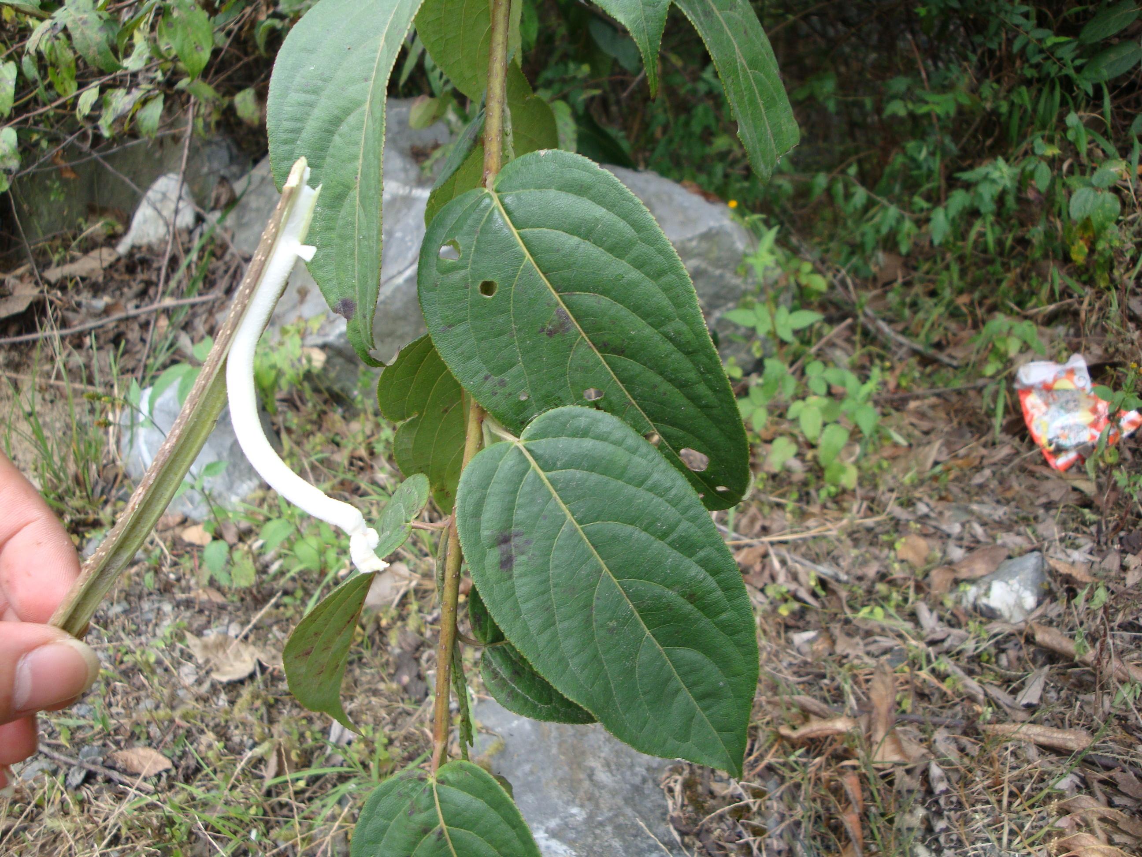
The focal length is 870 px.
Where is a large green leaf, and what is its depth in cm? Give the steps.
Location: (614, 585)
Endpoints: (512, 441), (741, 763)
Span in pixels = √((741 − 512)² + (763 − 441)²) = 395 px
Actual span ≈ 10.0 cm
Distance from the camera = focal length × actual span ÷ span in pixels = 870 × 10.0 ÷ 395 = 22.0 cm
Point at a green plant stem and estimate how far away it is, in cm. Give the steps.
Location: (168, 452)
Endpoints: (76, 633), (295, 167)
Span in pixels = √((295 − 76)² + (633 − 167)²) = 515 px
Actual span ≈ 11.6 cm
Distance from the camera = focal length × actual span ÷ span in pixels = 870 × 11.6 ÷ 515 = 19.6 cm
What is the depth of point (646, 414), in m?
0.233
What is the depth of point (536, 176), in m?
0.230
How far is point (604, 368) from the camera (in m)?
0.230
